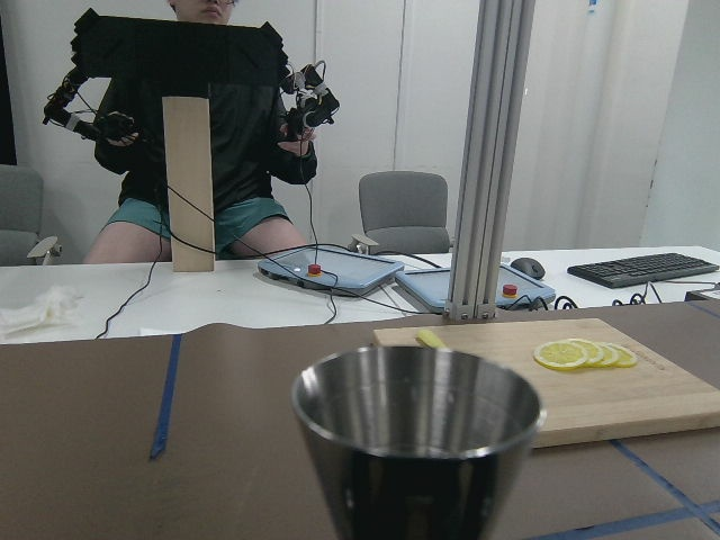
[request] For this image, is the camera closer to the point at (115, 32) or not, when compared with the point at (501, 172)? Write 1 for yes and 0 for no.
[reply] 0
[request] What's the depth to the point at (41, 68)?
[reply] 2.11m.
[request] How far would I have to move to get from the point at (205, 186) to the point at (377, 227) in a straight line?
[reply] 1.20m.
